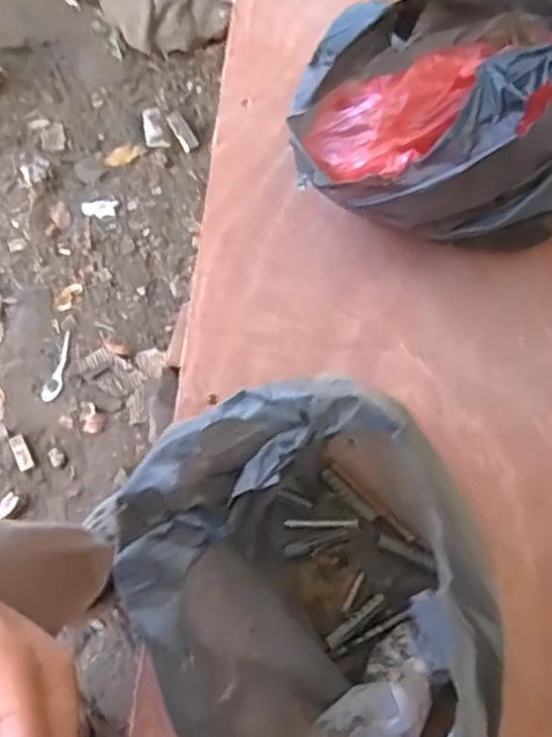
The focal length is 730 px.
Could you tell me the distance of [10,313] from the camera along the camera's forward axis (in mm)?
1629

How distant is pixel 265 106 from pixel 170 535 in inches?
13.74

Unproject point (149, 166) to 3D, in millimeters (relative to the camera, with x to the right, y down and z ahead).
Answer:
(-317, -505, 1803)

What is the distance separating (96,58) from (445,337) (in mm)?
1772

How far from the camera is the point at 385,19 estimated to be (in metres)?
0.379

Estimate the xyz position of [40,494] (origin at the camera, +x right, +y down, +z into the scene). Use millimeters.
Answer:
(-483, 259, 1491)

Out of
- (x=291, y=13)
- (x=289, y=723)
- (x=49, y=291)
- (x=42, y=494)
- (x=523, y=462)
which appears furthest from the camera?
(x=49, y=291)

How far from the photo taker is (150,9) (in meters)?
1.824

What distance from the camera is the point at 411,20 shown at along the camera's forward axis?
389 millimetres

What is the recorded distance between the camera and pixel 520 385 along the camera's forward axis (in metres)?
0.454

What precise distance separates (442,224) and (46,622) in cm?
78.7

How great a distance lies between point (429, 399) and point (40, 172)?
154.4cm

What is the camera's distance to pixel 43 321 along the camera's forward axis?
162.8cm

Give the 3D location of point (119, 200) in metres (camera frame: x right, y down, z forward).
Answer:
(-0.382, -0.411, 1.759)

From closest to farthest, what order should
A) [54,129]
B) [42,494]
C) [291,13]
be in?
[291,13] < [42,494] < [54,129]

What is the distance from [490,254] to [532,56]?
126 millimetres

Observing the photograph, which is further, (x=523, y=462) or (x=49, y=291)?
(x=49, y=291)

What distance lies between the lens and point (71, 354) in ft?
5.270

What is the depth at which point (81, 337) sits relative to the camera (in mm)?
1625

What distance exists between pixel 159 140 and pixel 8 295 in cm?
55.2

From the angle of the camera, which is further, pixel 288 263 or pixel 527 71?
pixel 288 263

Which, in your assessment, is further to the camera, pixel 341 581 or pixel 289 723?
pixel 341 581

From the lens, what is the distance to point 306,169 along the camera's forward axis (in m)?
0.410
